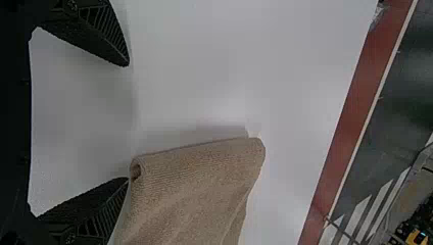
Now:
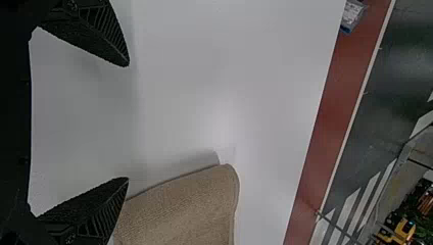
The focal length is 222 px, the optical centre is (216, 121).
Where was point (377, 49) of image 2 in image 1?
[395, 52]
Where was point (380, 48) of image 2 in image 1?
[398, 51]
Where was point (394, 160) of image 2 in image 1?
[408, 169]
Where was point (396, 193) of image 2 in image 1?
[409, 202]
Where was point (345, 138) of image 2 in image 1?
[358, 143]
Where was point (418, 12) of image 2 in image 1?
out of view
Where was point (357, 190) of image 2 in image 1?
[368, 197]
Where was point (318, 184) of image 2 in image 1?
[327, 189]
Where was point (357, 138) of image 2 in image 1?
[370, 143]
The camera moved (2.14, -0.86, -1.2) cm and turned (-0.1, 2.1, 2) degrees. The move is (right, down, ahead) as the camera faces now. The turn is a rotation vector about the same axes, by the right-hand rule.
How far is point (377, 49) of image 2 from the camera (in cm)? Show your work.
Same point in image 1: (395, 52)
Lens distortion: small
Corrected for the turn = (395, 52) rotated by (0.1, -2.1, -2) degrees = (380, 48)
Shift in x = 380 - 377 = 3 px, too small to triangulate
Depth by eye ≈ 236.3 cm
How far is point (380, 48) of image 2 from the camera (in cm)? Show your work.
Same point in image 1: (398, 51)
Lens distortion: small
Corrected for the turn = (398, 51) rotated by (0.1, -2.1, -2) degrees = (382, 47)
Shift in x = 382 - 380 = 2 px, too small to triangulate
Depth by eye ≈ 239.0 cm
